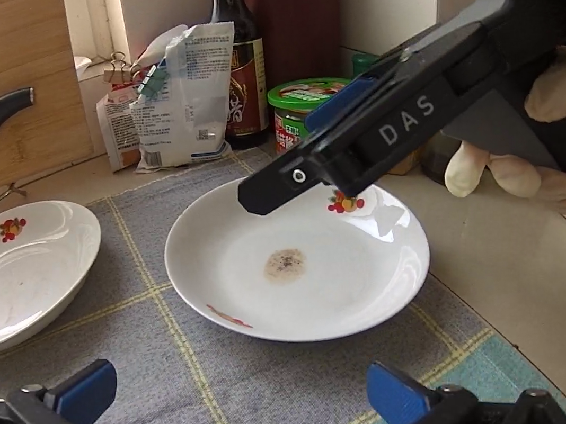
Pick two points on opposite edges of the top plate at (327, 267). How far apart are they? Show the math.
Actual size: about 17.2 cm
Edge pixels: (165, 256), (428, 268)
Size in the image = sqrt((428 - 165)^2 + (268 - 256)^2) = 263 px
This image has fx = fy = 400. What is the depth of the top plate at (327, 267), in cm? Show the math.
Distance from the camera = focal length * actual size / size in the image = 400 * 17.2 / 263 = 26.2 cm
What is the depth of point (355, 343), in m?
0.23
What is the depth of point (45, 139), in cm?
34.8
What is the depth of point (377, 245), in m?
0.29
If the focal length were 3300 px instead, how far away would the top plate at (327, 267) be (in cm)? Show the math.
Distance from the camera = focal length * actual size / size in the image = 3300 * 17.2 / 263 = 215.8 cm
